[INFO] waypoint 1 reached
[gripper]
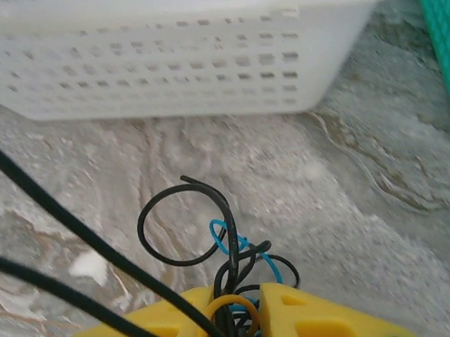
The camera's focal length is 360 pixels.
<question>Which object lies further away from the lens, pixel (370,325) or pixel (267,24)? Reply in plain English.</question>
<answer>Probably pixel (267,24).</answer>
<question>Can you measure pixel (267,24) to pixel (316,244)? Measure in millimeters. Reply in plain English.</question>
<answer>Just about 103 millimeters.</answer>
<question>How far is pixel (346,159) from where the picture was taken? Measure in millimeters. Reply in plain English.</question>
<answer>It's 192 millimeters away.</answer>
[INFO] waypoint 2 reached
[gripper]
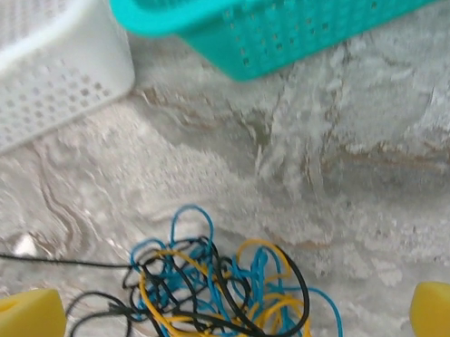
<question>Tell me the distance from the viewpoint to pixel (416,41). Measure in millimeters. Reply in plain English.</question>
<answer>Pixel (416,41) sits about 232 millimeters away.</answer>
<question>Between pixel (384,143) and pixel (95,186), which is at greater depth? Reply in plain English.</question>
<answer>Pixel (95,186), I'd say.</answer>
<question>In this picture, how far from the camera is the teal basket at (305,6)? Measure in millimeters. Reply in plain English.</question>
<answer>Looks like 189 millimeters.</answer>
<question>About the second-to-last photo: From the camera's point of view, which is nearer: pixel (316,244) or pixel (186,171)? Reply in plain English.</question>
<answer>That would be pixel (316,244).</answer>
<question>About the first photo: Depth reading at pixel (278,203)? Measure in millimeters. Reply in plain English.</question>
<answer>185 millimeters.</answer>
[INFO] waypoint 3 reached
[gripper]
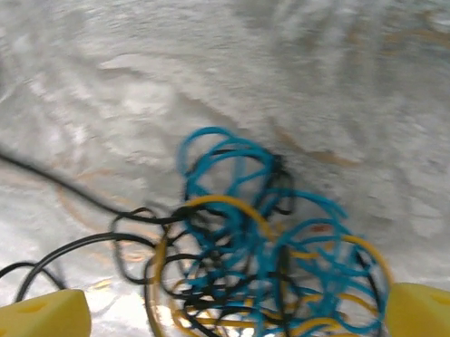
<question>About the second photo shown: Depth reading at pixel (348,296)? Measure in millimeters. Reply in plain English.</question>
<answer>Somewhere near 189 millimeters.</answer>
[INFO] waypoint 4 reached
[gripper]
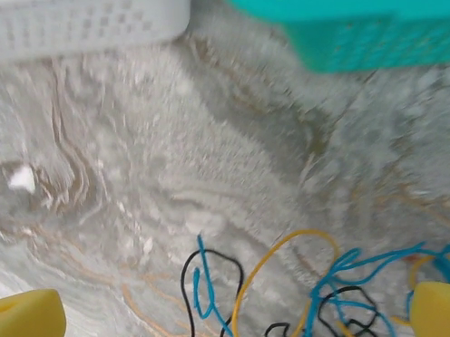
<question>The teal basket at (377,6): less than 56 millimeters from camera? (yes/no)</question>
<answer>no</answer>
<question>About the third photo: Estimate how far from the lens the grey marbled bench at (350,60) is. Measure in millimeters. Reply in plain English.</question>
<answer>About 139 millimeters from the camera.</answer>
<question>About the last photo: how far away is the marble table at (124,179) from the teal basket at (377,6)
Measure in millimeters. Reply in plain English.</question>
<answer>I'd say 175 millimeters.</answer>
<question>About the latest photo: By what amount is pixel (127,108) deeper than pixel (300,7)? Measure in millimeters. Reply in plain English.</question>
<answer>Close to 126 millimeters.</answer>
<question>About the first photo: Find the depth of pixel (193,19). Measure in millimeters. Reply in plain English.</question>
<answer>Close to 111 millimeters.</answer>
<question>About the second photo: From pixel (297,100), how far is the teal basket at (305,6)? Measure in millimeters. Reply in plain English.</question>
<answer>Roughly 69 millimeters in a straight line.</answer>
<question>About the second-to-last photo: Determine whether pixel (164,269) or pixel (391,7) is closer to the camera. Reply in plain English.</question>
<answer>Pixel (391,7), it seems.</answer>
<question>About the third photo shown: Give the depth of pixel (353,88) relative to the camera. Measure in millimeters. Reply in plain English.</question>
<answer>139 millimeters.</answer>
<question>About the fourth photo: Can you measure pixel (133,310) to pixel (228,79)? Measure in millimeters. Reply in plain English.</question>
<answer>Looks like 156 millimeters.</answer>
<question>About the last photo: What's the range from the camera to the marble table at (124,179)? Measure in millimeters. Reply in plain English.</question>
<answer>About 232 millimeters from the camera.</answer>
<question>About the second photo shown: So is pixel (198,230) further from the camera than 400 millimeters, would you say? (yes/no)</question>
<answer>no</answer>
